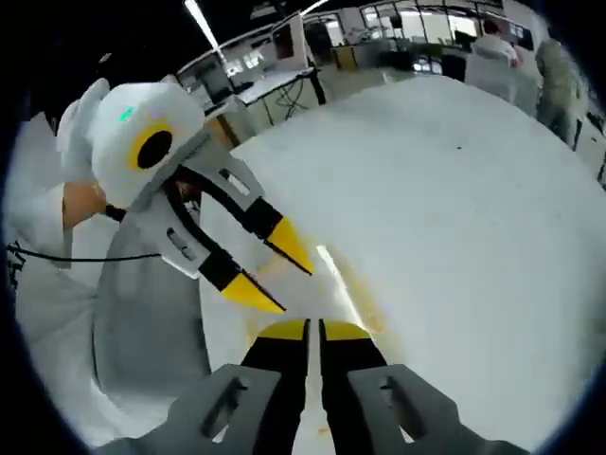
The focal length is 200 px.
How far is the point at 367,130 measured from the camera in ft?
1.469

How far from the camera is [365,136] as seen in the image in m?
0.432

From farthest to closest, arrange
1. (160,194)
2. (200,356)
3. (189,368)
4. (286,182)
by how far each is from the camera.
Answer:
(286,182), (200,356), (189,368), (160,194)

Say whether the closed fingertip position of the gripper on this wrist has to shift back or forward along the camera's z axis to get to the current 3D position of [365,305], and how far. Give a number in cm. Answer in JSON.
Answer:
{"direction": "forward", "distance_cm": 9.4}

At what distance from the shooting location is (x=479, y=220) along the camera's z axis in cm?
22.6

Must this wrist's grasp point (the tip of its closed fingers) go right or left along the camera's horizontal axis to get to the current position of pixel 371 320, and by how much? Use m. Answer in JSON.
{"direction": "right", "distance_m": 0.060}

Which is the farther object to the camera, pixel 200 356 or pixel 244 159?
pixel 244 159

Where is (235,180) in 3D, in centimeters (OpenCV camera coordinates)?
(-19.6, -13.0, 48.6)

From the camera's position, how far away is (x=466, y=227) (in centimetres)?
22.9

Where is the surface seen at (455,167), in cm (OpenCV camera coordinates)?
(28.0, -12.2, 29.7)

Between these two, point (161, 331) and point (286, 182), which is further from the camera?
point (286, 182)

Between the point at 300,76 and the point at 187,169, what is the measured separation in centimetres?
64.6

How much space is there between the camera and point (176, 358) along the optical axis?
202 mm

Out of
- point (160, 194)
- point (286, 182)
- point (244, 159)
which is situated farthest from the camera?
point (244, 159)

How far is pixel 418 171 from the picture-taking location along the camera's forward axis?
0.319 m

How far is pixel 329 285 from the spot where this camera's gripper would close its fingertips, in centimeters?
12.6

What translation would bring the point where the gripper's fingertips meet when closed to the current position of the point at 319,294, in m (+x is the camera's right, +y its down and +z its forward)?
(0.000, 0.027, 0.121)

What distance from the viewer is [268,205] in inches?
5.39

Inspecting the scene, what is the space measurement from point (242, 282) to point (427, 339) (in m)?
0.203

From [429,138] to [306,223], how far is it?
1.133 ft

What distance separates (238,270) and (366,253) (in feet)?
0.607

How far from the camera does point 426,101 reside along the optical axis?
48.7cm

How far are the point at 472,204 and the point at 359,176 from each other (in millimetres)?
211

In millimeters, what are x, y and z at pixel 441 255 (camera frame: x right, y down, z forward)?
(174, 33, 223)

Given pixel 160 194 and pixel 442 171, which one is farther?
pixel 442 171

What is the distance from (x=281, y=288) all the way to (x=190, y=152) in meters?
0.212

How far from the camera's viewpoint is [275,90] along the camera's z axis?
540 mm
